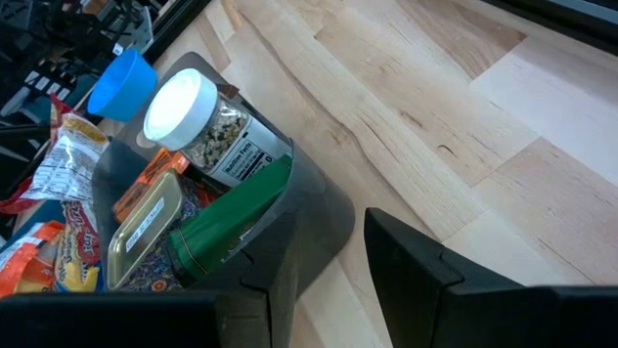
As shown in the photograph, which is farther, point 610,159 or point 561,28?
point 561,28

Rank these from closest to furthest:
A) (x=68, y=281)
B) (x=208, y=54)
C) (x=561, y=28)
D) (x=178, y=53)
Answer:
(x=561, y=28), (x=68, y=281), (x=208, y=54), (x=178, y=53)

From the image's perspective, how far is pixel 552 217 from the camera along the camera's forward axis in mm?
147

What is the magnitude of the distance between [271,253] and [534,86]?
182 mm

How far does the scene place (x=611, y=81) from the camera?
156 mm

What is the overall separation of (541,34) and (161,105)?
221mm

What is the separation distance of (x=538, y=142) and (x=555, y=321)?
0.161 m

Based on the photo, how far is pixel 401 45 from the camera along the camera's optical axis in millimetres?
244

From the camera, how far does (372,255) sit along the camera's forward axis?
0.096 meters

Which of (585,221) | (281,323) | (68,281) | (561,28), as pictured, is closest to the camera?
(281,323)

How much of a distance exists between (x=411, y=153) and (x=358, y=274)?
0.081 metres

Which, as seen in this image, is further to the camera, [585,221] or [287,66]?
[287,66]

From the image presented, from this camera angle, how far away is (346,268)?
19.3cm

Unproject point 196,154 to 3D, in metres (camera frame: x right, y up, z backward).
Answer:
(-0.061, 0.010, -0.172)

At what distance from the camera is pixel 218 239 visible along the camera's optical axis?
150 mm

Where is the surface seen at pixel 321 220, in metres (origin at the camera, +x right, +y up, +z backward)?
(0.007, -0.025, -0.172)

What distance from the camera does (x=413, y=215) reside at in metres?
0.184

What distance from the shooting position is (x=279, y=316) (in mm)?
71

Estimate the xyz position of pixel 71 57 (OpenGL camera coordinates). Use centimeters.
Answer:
(-36.4, 18.0, -48.1)

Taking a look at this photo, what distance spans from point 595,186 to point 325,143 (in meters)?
0.159

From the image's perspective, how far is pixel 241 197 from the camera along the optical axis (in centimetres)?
16.1

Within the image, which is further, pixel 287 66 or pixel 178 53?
pixel 178 53

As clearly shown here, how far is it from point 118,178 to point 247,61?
0.191 m
